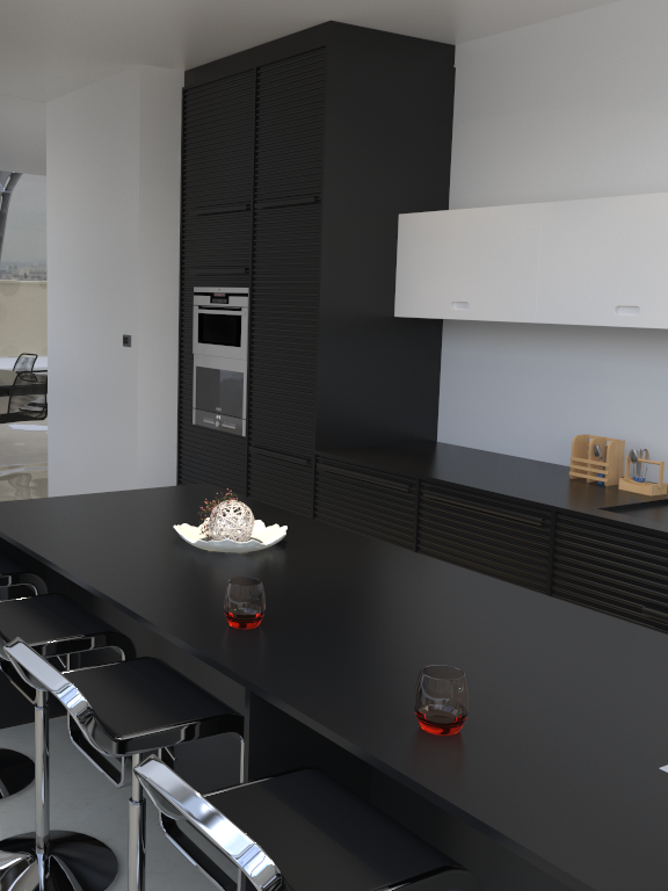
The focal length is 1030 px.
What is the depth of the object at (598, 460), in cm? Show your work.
Endpoints: (597, 444), (601, 482)
Real size ≈ 16.1 cm
Apparent size = √((601 − 597)² + (482 − 444)²) = 38 px
Depth = focal length × real size ÷ apparent size = 1030 × 16.1 ÷ 38 = 436.4 cm
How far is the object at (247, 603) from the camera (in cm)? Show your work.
Endpoints: (244, 577), (244, 629)
Real size ≈ 12.1 cm
Apparent size = 629 − 577 = 52 px
Depth = focal length × real size ÷ apparent size = 1030 × 12.1 ÷ 52 = 239.7 cm
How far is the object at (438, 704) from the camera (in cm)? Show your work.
Endpoints: (441, 665), (441, 734)
Real size ≈ 12.4 cm
Apparent size = 734 − 665 = 69 px
Depth = focal length × real size ÷ apparent size = 1030 × 12.4 ÷ 69 = 185.1 cm
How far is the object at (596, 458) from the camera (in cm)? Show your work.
Endpoints: (595, 444), (598, 477)
Real size ≈ 13.9 cm
Apparent size = √((598 − 595)² + (477 − 444)²) = 33 px
Depth = focal length × real size ÷ apparent size = 1030 × 13.9 ÷ 33 = 433.8 cm
